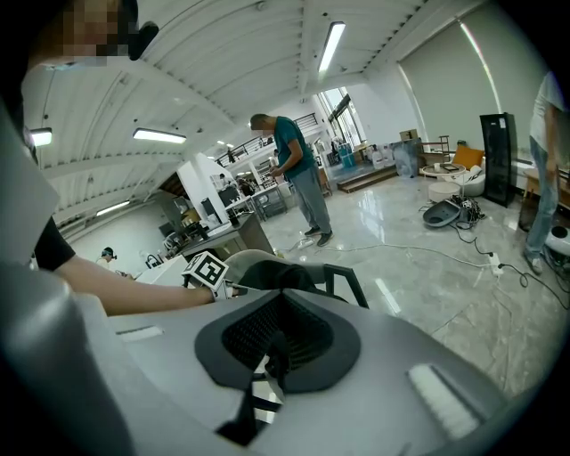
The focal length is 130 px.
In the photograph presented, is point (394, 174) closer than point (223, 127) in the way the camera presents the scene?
Yes

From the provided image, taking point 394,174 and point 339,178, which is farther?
point 339,178

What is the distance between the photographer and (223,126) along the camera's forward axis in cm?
297.0

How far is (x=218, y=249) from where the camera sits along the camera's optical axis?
1679 mm

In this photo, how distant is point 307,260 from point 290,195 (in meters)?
2.684

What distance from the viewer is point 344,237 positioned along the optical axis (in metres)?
1.612

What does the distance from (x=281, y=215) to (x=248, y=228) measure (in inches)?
92.71

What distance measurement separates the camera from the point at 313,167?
4.145ft

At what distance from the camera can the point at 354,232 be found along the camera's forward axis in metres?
1.587

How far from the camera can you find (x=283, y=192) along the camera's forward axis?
3.789m

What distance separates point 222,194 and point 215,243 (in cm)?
321.9

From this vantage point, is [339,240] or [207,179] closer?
[339,240]

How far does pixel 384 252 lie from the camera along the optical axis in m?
1.111

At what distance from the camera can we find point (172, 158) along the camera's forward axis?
9.566 ft

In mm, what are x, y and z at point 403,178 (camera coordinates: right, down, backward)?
(2697, -998, -2272)

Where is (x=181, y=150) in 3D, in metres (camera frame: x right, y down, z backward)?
(-2.818, -2.095, -3.024)

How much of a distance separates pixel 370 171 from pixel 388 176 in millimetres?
508
